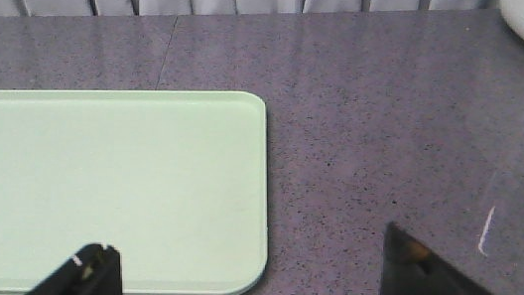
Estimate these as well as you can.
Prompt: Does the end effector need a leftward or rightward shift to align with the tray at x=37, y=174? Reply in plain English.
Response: For alignment with the tray, the direction of travel is left.

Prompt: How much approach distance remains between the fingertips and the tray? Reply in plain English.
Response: Along the tool axis, the tray sits beyond the tool tip by 12.4 inches.

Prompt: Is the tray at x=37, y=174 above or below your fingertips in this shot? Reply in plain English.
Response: In the shot, the tray at x=37, y=174 is above the fingertips.

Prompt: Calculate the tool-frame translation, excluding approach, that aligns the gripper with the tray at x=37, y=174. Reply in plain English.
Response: In gripper coordinates, pointing the fingers straight at the tray at x=37, y=174 calls for a shift of 7.5 inches to the left and 4.6 inches down.

